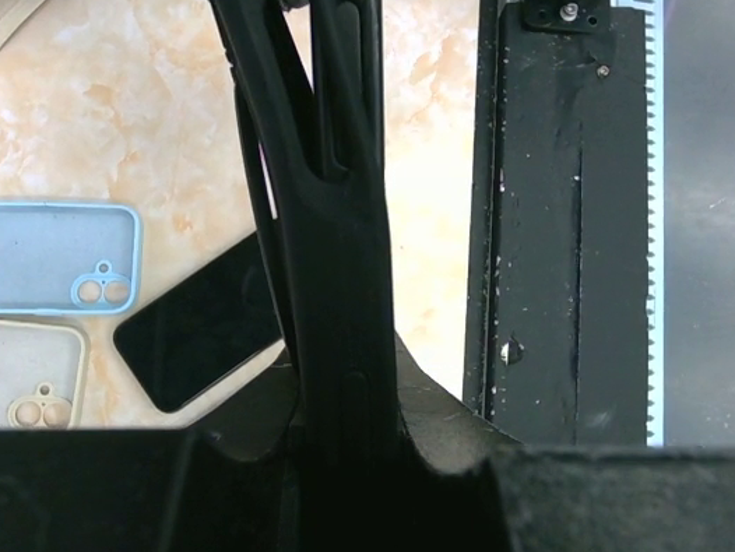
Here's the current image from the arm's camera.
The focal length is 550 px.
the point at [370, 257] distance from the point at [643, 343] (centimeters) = 40
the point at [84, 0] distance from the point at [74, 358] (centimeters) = 26
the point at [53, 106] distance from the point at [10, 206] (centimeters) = 8
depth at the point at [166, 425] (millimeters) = 364
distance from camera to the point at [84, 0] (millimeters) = 389
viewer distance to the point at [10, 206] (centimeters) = 36
